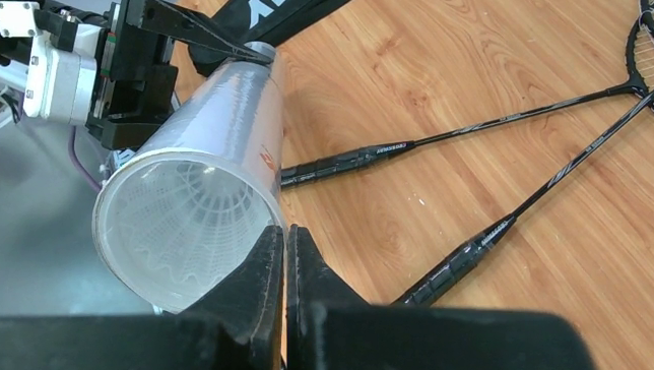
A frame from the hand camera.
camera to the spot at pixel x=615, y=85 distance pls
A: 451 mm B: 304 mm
A
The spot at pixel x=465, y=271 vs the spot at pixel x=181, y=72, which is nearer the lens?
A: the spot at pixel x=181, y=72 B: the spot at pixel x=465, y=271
B
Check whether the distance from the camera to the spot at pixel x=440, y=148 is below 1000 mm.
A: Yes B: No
A
